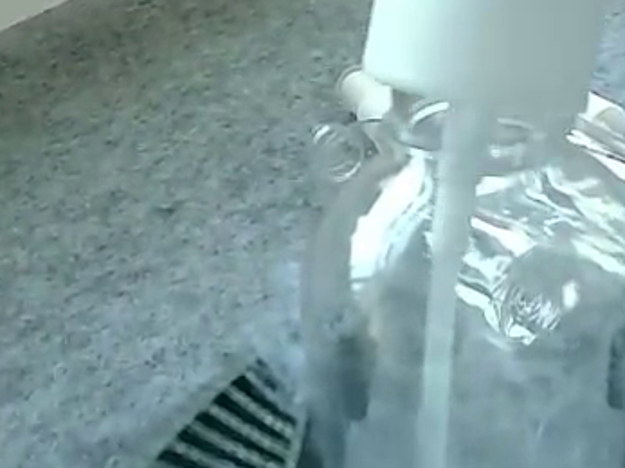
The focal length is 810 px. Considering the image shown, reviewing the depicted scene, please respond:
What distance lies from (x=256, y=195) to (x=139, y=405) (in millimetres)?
94

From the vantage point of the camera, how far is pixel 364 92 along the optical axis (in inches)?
12.50

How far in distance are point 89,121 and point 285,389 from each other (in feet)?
0.985

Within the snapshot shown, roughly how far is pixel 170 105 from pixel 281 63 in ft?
0.177

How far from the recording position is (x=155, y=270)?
300 millimetres

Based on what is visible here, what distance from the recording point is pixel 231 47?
401 mm

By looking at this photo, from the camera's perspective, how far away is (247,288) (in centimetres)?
28.3

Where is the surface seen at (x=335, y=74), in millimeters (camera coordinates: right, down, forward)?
(10, -72, 366)

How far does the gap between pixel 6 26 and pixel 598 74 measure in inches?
12.66

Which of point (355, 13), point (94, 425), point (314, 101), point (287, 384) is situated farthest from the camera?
point (355, 13)

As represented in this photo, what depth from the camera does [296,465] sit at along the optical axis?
0.098m

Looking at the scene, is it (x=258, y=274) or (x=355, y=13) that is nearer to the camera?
(x=258, y=274)

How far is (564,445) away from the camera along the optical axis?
0.092 metres

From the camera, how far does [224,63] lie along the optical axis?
1.286ft

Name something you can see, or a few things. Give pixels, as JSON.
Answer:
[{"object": "clear bottle", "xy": [474, 294]}]

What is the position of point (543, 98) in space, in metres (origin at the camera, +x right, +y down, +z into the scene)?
(0.022, -0.013, 0.077)

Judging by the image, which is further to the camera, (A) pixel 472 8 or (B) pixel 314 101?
(B) pixel 314 101

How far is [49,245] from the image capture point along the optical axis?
0.322m
